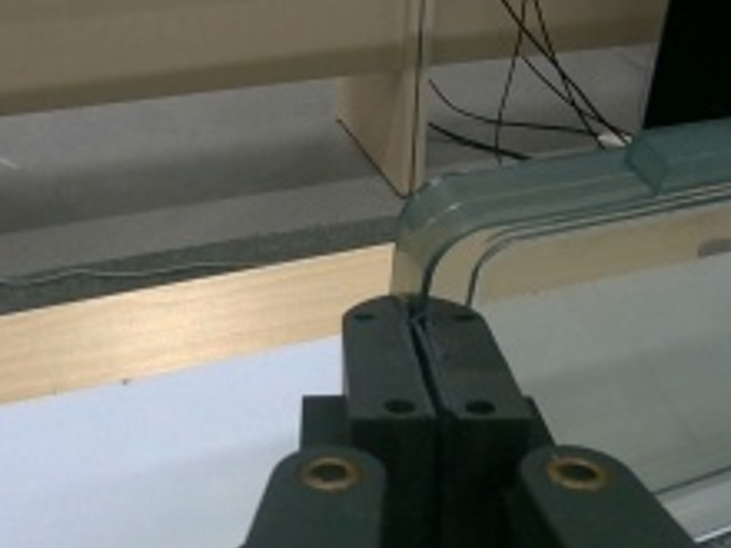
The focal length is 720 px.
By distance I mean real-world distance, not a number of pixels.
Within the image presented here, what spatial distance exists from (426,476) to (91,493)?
0.296m

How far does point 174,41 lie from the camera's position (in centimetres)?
142.1

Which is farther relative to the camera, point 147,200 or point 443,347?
point 147,200

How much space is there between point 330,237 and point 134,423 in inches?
50.26

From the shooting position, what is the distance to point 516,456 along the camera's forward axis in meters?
0.075

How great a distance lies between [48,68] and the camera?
1344 mm

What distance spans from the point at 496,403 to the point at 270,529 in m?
0.029

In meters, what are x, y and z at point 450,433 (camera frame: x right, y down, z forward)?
(0.009, 0.017, 0.075)

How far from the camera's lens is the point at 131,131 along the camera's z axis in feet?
5.553

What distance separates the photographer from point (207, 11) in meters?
1.420

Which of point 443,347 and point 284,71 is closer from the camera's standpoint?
point 443,347

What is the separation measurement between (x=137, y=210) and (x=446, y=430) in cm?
171.4

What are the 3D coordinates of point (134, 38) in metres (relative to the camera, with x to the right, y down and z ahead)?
(-0.441, -0.449, 1.385)

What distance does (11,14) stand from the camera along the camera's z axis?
127.5cm

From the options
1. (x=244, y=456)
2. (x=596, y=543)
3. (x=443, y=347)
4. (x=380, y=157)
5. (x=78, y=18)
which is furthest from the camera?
(x=380, y=157)

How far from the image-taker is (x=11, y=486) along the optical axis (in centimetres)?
34.4

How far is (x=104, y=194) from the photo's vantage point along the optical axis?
5.221 feet
